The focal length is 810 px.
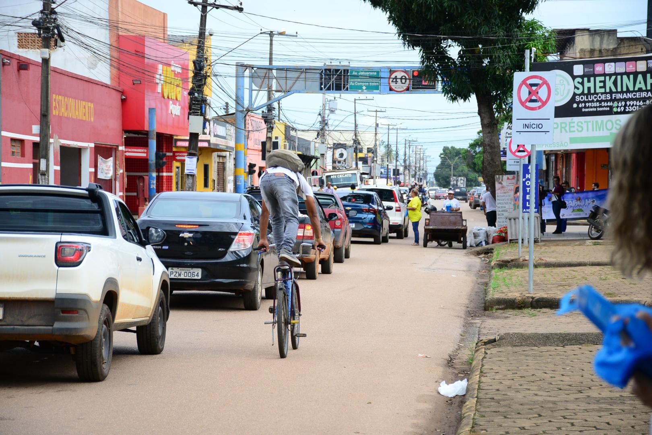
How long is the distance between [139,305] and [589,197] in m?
20.4

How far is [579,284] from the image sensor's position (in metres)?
13.0

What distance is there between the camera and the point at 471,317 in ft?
37.8

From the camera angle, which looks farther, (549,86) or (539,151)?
(539,151)

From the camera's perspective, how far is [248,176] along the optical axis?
58.7 metres

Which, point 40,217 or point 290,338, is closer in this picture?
point 40,217

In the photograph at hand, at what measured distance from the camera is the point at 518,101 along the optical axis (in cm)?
1174

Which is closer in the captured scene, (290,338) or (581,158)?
(290,338)

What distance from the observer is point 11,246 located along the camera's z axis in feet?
20.5

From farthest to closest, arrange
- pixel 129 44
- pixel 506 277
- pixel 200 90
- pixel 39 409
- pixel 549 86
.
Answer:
1. pixel 129 44
2. pixel 200 90
3. pixel 506 277
4. pixel 549 86
5. pixel 39 409

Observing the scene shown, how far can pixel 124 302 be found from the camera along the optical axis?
7.13 meters

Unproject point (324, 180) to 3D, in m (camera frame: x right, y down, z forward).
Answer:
(-0.11, -2.24, 48.59)

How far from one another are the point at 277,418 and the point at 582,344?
395 centimetres

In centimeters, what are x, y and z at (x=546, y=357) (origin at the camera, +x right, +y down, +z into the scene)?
(208, 132, 761)

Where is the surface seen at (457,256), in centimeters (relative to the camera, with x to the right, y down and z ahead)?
(380, 112, 2338)

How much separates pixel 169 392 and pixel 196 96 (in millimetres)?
24570

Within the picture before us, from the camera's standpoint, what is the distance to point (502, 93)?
94.2 ft

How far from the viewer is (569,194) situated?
25.9 meters

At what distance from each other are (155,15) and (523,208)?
32.6 meters

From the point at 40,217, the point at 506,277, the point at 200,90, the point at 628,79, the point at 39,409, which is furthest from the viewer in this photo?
the point at 200,90

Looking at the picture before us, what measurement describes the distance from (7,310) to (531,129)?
7.94m

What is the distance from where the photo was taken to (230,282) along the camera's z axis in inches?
440

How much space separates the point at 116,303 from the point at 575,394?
3817 millimetres
